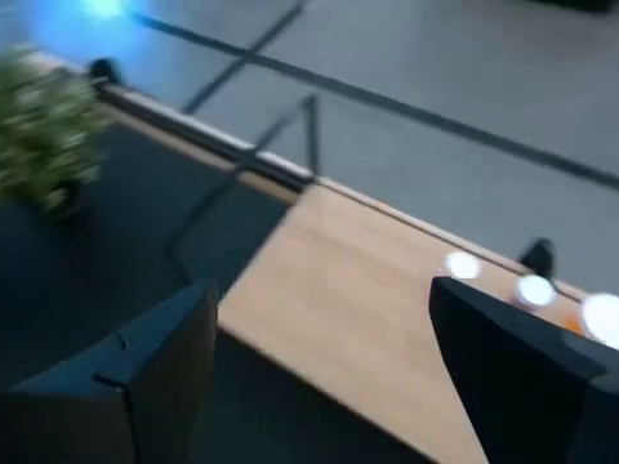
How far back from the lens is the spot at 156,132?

62.4 cm

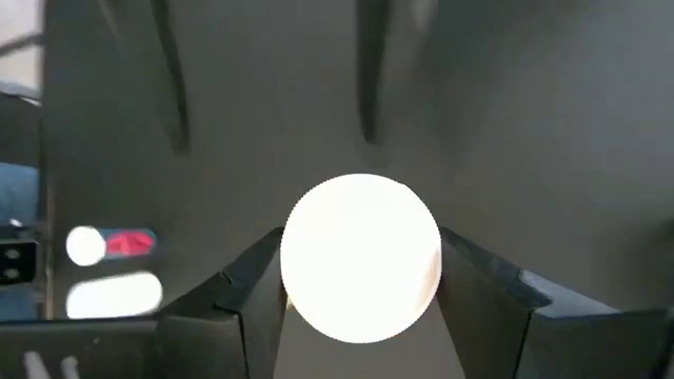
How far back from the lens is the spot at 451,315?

8.9 cm

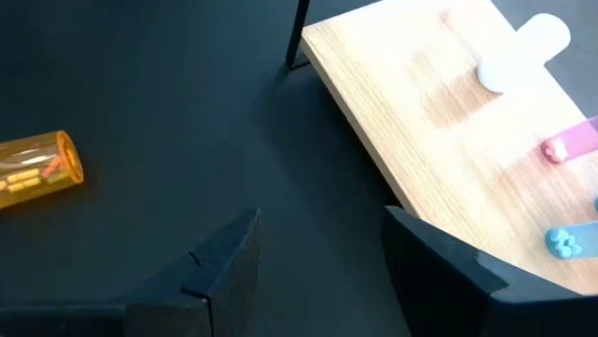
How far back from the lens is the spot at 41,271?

23.6 cm

